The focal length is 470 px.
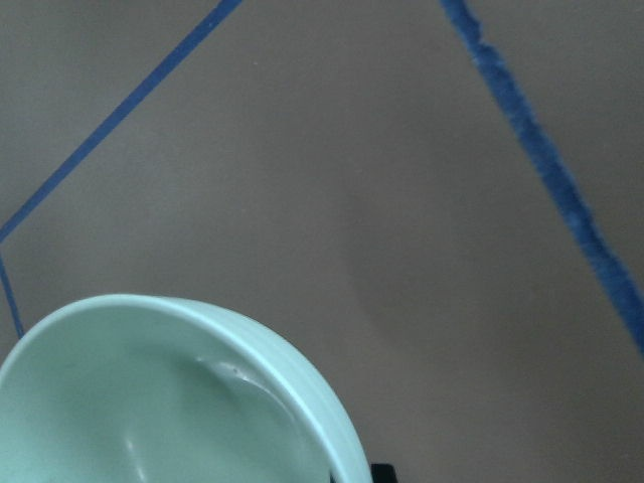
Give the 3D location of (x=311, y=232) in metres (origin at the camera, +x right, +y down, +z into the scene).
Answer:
(-0.006, -0.004, 0.239)

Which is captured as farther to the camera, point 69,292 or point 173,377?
point 69,292

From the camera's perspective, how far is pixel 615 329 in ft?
0.570

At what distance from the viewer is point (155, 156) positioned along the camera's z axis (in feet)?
0.964

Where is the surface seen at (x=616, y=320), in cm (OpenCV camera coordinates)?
(11.0, 3.0, 17.3)

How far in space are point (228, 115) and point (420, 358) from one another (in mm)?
166

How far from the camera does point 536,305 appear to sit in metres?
0.187

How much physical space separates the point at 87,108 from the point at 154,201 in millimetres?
95

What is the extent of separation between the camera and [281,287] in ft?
0.819

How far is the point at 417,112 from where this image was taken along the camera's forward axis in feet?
0.682

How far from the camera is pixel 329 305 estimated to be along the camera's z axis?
9.26 inches

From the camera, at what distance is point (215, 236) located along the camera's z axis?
0.271 meters

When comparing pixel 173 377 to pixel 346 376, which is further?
pixel 346 376

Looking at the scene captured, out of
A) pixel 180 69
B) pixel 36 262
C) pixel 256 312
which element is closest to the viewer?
pixel 256 312

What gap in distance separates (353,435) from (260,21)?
0.689 ft

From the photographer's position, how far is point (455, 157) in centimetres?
20.0

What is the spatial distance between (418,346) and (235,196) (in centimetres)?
12.8

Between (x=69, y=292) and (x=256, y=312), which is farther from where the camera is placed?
(x=69, y=292)

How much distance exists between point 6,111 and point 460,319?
0.390 meters

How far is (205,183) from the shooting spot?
0.897ft

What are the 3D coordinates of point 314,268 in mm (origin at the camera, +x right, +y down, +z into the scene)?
(-5, 14, 239)

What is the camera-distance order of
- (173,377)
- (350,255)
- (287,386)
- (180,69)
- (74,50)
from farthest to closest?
(74,50)
(180,69)
(350,255)
(173,377)
(287,386)
